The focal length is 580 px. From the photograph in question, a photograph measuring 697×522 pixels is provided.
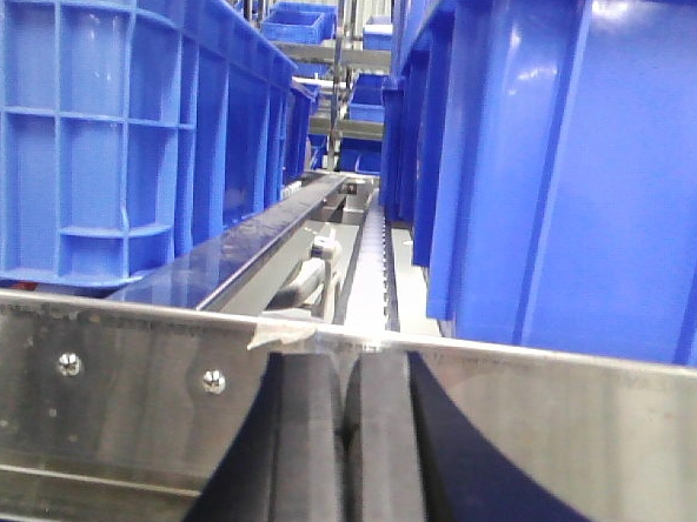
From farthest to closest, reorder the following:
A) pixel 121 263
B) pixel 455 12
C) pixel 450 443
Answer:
pixel 121 263
pixel 455 12
pixel 450 443

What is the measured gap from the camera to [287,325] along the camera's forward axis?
216mm

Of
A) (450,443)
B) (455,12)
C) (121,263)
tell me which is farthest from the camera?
(121,263)

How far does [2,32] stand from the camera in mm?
249

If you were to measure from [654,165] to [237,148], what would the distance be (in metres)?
0.34

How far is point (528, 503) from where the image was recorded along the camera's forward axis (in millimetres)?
69

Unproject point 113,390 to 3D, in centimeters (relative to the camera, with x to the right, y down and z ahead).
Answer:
(-8.7, 4.8, 21.5)

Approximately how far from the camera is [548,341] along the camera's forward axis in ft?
0.77

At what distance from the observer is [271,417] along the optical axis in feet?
0.29

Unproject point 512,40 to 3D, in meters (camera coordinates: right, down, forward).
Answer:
(0.061, -0.082, 0.211)

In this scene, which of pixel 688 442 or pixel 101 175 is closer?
pixel 688 442

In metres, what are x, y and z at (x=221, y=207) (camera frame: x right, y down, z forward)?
(-0.102, -0.043, 0.461)

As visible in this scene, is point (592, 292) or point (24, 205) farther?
point (24, 205)

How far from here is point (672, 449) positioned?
212 millimetres

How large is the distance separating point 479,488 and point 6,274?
26.9cm

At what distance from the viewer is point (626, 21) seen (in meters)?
0.20

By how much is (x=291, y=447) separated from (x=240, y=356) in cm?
13.7

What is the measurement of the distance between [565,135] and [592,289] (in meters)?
0.06

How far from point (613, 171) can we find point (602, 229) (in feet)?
0.08

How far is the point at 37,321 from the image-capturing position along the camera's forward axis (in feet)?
0.71

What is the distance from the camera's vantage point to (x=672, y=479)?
21.3 centimetres

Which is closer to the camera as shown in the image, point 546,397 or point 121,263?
point 546,397

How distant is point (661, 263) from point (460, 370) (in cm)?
9.1
